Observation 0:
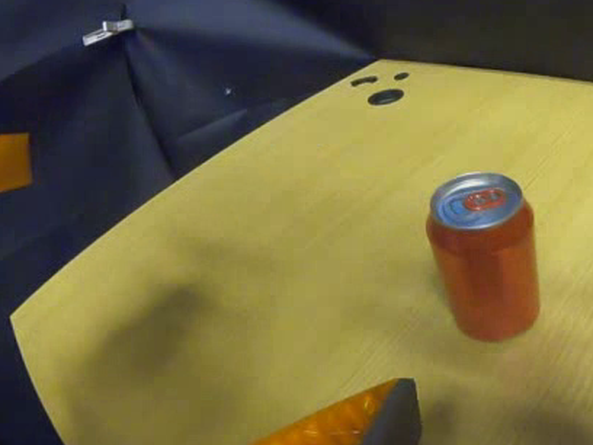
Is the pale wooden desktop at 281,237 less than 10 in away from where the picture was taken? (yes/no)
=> no
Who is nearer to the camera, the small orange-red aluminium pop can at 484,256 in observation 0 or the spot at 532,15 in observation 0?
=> The small orange-red aluminium pop can at 484,256 in observation 0 sits closer.
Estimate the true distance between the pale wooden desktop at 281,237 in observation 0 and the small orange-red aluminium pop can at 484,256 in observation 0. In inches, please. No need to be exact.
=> 11 in
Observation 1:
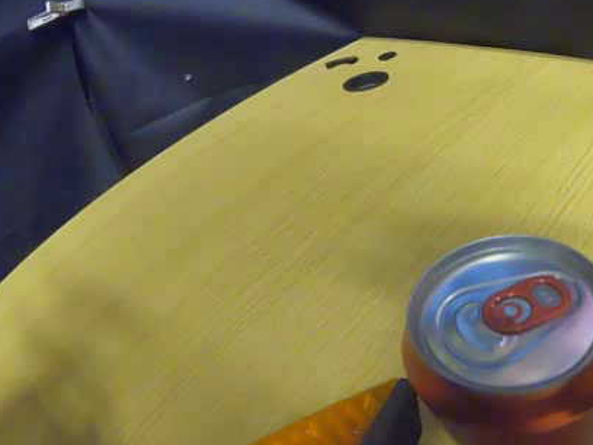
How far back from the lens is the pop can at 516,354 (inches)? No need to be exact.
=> Looks like 4 in.
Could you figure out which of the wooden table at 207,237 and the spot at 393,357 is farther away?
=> That would be the wooden table at 207,237.
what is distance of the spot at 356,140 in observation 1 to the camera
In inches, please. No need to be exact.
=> I'd estimate 17 in.
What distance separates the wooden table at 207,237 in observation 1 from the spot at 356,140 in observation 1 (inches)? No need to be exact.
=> About 7 in, straight-line.
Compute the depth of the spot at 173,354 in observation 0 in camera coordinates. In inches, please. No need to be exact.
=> 17 in.
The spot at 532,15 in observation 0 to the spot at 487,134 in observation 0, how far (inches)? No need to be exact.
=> The distance is about 8 in.
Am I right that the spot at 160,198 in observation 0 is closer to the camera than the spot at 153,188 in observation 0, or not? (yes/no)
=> yes
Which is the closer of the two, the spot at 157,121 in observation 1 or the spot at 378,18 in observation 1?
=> The nearer one is the spot at 378,18 in observation 1.
